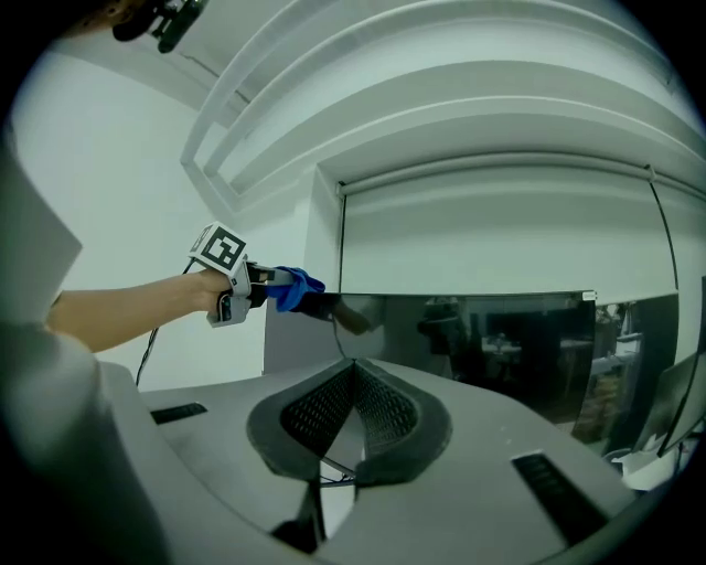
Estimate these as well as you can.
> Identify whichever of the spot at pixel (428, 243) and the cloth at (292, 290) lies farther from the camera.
The spot at pixel (428, 243) is deeper.
